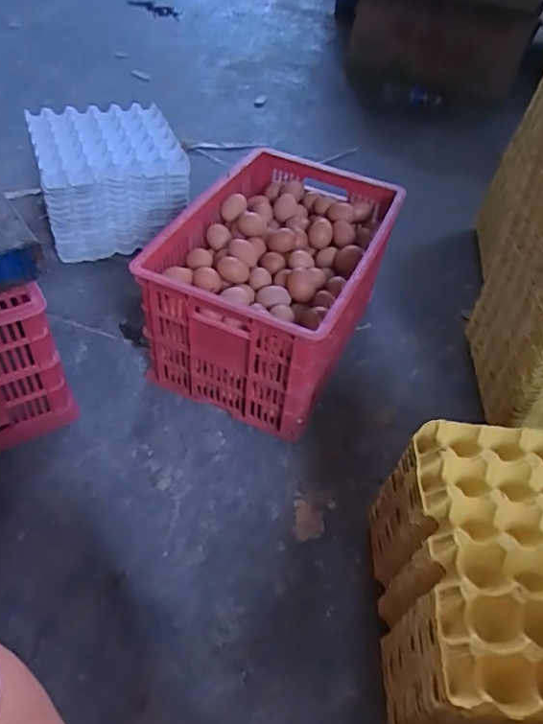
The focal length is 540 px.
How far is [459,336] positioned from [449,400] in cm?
17.8

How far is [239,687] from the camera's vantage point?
687 mm

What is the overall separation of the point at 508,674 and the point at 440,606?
78mm

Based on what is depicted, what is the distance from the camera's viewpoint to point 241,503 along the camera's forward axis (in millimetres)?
842

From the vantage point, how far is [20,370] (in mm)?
797

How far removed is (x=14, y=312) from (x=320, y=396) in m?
0.528

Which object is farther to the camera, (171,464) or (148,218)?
(148,218)

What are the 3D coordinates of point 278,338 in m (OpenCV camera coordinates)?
(0.010, -0.033, 0.778)

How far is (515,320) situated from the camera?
0.891 metres

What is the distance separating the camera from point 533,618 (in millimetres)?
541

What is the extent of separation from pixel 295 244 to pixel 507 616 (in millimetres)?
651

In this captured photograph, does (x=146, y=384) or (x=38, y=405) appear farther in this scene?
(x=146, y=384)

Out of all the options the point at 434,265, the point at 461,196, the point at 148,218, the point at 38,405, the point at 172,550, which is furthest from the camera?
the point at 461,196

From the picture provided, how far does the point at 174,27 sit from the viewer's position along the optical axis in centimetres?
202.9

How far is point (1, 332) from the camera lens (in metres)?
0.733

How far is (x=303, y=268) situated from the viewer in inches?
34.86

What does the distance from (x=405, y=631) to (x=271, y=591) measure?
197 millimetres

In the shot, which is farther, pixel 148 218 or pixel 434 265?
pixel 434 265

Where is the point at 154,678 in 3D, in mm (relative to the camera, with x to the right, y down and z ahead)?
(-149, 404, 695)

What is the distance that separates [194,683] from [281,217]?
762mm

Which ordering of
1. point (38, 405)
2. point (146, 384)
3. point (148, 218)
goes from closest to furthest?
point (38, 405) → point (146, 384) → point (148, 218)

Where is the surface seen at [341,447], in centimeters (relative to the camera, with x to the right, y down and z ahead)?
(11.8, 14.5, 92.6)

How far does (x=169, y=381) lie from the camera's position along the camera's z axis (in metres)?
0.974
